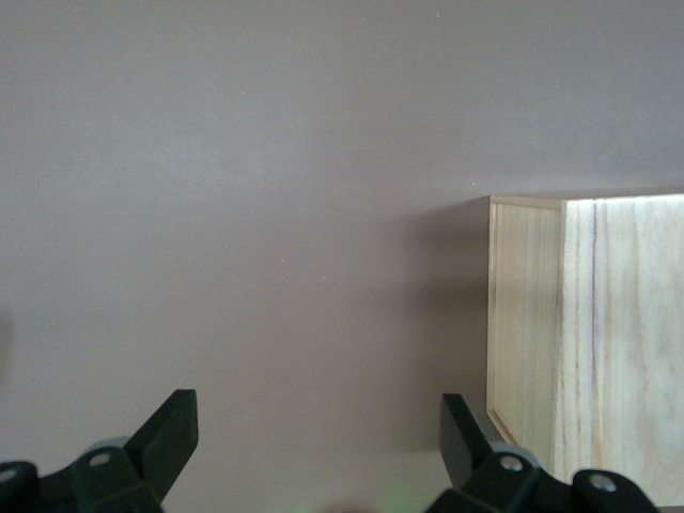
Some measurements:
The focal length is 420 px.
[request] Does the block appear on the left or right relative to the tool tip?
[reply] Right.
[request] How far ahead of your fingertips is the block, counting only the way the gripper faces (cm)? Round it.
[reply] ~25 centimetres.
